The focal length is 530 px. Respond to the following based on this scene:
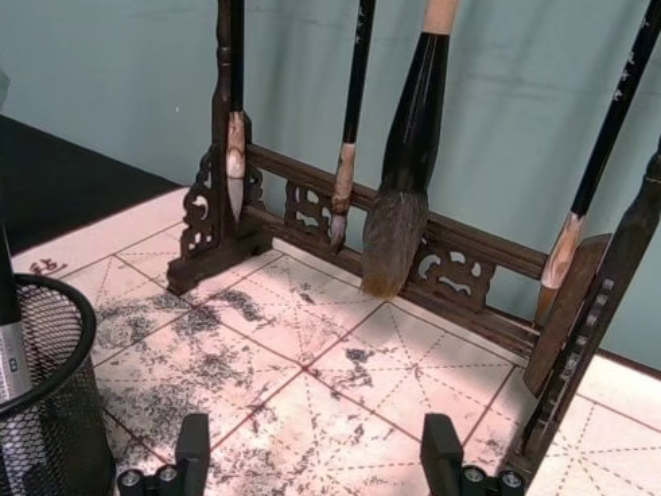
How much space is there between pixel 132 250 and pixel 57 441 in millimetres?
250

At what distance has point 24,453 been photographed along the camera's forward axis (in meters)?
0.178

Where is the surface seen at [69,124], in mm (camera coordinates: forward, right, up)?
(614, -313, 148)

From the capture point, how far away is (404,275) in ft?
0.949

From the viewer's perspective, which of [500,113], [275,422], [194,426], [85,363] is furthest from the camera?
[500,113]

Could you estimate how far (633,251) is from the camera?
0.764 feet

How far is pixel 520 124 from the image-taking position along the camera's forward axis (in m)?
0.359

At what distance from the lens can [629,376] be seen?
35.0 centimetres

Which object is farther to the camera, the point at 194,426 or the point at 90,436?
the point at 90,436

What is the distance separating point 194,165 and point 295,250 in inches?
6.39

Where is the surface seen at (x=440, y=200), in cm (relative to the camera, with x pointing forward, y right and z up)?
(40.8, 8.2, 3.6)

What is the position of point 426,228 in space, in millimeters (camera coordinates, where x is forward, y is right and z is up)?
(292, 51, 10)

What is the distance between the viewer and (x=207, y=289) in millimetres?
389

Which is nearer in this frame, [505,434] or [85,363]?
[85,363]

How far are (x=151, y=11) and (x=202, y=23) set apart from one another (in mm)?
63

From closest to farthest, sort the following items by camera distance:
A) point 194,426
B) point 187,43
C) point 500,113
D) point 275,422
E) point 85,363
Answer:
point 194,426
point 85,363
point 275,422
point 500,113
point 187,43

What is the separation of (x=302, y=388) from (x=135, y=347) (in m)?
0.110

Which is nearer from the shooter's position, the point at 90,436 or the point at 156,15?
the point at 90,436

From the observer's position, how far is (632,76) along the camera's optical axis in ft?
0.668

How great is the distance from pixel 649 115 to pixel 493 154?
0.092m

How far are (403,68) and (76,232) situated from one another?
29.6 centimetres

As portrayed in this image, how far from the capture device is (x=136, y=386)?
0.984 ft

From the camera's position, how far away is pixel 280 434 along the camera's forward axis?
0.282 metres
